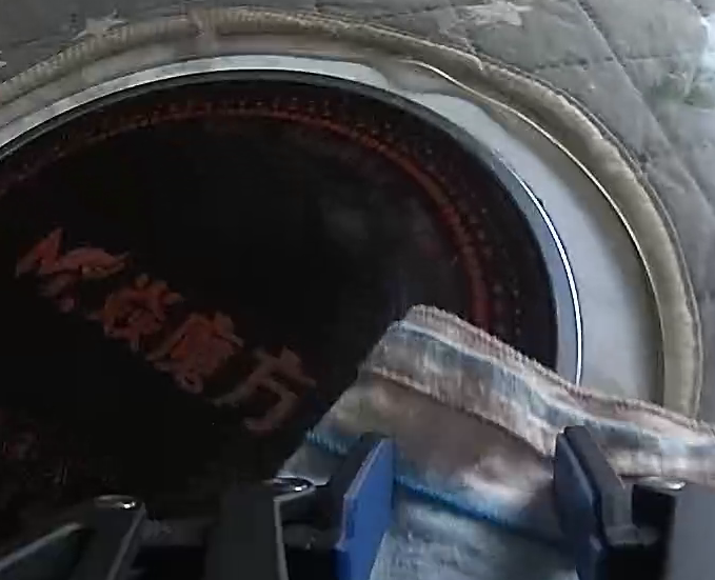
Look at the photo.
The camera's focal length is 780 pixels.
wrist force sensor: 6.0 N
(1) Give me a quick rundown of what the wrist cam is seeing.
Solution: A round, dark glossy panel with red markings and a metallic rim sits inside a ring of pale material with beige edging, with grey quilted fabric around it. The gripper's jaws come in from the bottom, with a striped cloth by them lying partly over the panel.
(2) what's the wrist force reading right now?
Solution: 6.0 N
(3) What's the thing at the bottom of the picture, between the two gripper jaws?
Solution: It's a striped piece of cloth, something like a towel or rag.
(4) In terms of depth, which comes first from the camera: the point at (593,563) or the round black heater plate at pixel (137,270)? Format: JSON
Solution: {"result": "point at (593,563)"}
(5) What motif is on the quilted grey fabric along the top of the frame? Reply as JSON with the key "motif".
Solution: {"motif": "stars"}
